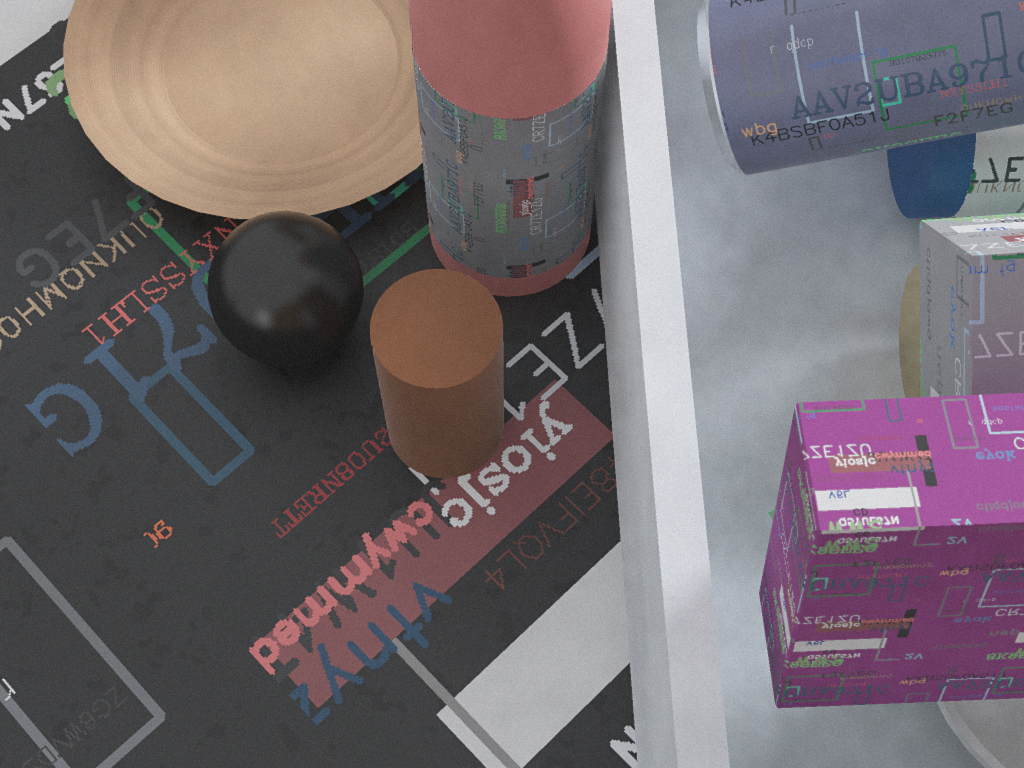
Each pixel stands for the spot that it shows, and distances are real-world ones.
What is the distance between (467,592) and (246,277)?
13.6 centimetres

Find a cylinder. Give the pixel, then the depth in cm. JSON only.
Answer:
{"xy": [440, 371], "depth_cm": 50.4}

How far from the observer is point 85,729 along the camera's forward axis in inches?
21.16

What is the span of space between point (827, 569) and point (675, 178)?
10.61 inches

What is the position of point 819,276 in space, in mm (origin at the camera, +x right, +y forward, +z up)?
(119, 606, 42)

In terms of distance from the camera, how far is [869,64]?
0.51 m

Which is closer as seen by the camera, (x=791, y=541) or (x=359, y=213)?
(x=791, y=541)

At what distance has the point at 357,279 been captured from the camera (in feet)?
1.86

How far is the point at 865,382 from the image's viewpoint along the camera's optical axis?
23.15 inches

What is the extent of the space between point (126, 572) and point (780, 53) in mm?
290

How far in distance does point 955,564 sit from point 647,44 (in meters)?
0.21

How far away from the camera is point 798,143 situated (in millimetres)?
531

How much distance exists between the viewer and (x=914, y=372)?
57.1 centimetres

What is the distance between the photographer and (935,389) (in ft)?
1.60

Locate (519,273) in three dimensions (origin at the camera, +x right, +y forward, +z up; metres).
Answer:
(0.003, 0.589, 0.041)

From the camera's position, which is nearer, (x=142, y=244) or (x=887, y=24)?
(x=887, y=24)

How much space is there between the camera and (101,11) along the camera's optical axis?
64.0 centimetres

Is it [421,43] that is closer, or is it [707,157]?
[421,43]
